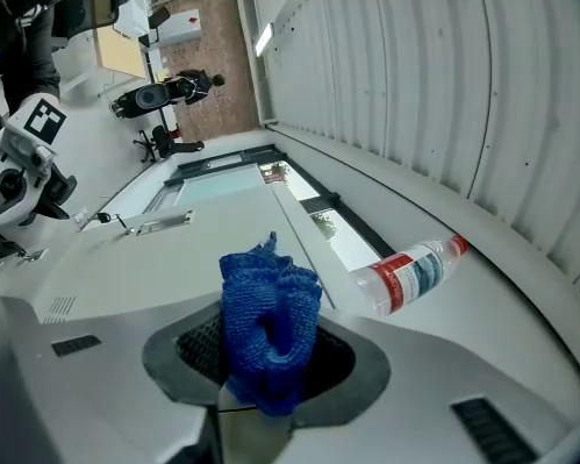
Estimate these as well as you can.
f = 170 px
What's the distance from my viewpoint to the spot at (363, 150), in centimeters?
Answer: Somewhere near 149.7 centimeters.
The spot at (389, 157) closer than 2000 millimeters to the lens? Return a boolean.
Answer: true
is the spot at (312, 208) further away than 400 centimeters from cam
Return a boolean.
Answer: false
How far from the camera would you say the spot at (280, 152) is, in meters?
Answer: Close to 3.099 meters.
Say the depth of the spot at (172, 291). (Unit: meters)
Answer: Estimated at 0.158 meters.
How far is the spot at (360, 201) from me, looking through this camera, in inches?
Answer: Roughly 54.5 inches from the viewpoint.
